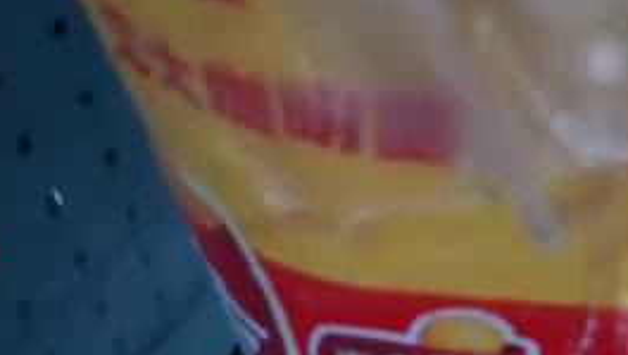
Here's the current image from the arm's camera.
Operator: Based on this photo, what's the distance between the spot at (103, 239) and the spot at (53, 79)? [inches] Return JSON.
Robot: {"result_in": 2.4}
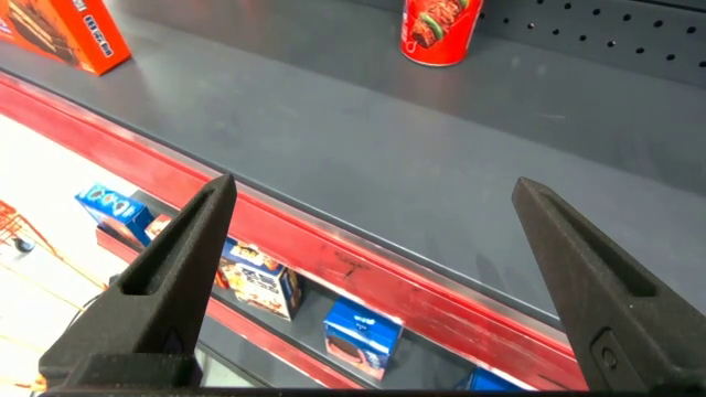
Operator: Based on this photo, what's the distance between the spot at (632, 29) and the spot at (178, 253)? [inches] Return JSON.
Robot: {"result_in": 18.3}
